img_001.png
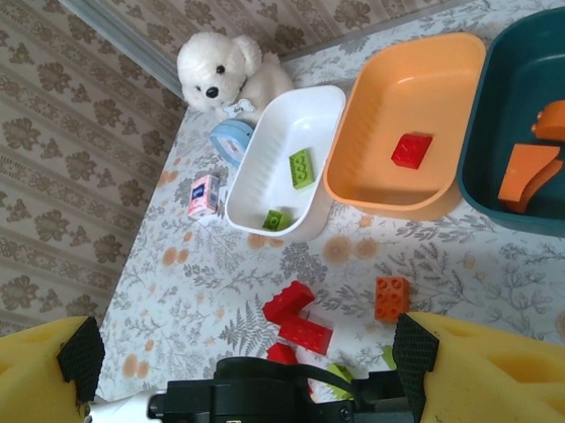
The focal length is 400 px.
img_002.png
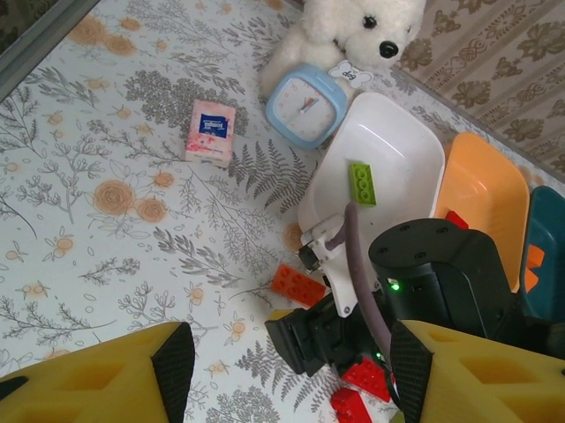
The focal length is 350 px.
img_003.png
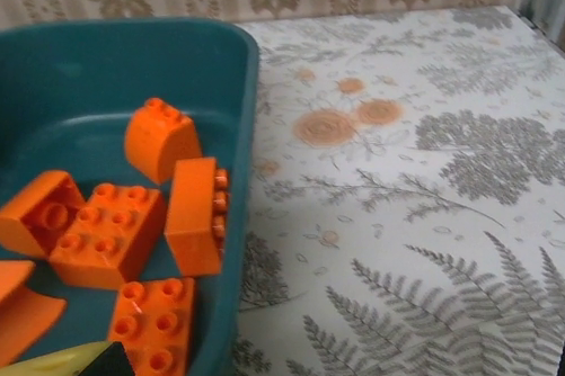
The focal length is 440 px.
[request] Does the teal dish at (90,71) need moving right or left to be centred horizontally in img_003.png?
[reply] right
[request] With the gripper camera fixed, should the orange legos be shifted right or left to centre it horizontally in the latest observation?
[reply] right
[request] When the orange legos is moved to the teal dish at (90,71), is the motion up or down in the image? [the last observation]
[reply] up
